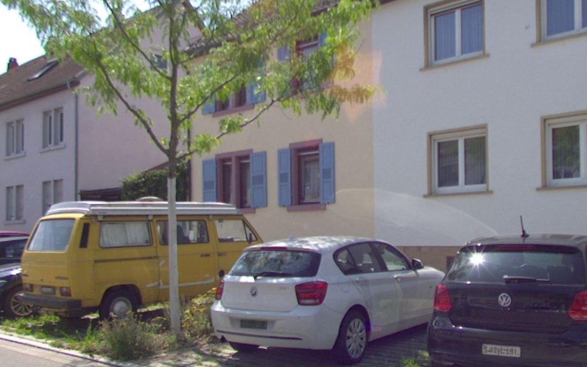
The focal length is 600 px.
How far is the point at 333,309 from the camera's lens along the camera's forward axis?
643cm

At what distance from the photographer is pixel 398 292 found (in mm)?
7678

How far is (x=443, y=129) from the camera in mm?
13292

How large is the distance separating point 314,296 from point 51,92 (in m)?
22.3

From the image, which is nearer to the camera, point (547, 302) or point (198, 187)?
point (547, 302)

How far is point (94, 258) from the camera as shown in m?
9.61

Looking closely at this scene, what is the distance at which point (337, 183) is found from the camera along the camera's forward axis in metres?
15.4

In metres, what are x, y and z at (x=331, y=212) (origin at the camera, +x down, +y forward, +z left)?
(0.74, 15.47, -0.99)

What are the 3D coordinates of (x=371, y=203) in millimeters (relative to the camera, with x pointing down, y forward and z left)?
(465, 14628, -1917)

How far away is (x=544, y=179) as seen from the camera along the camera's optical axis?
38.1 feet

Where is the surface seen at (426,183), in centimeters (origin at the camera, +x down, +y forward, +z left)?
(0, 1354, -303)

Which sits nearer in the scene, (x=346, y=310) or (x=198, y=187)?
(x=346, y=310)

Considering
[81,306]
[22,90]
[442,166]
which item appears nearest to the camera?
[81,306]

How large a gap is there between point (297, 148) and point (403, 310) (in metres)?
9.15

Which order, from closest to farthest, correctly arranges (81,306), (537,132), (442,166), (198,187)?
(81,306) → (537,132) → (442,166) → (198,187)

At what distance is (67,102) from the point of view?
25.2 metres

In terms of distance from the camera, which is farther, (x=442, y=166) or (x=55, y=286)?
(x=442, y=166)

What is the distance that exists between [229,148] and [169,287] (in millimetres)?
8165

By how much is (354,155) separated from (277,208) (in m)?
2.95

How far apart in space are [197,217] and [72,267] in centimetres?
255

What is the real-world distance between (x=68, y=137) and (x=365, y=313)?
68.1 feet

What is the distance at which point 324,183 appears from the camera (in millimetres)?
15640

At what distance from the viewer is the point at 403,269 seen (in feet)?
26.4
